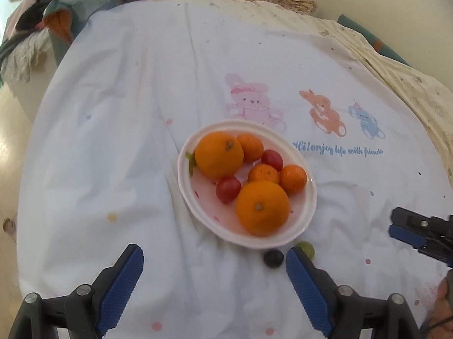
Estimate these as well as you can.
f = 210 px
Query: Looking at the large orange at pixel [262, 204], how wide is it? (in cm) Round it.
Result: 6 cm
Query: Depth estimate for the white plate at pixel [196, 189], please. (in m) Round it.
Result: 0.26 m
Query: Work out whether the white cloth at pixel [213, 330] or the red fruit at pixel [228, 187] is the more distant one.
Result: the red fruit
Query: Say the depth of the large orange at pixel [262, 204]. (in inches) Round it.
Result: 8 in
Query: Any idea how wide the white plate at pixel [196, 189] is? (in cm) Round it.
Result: 19 cm
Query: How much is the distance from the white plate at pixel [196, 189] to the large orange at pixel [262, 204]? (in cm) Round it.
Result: 8 cm
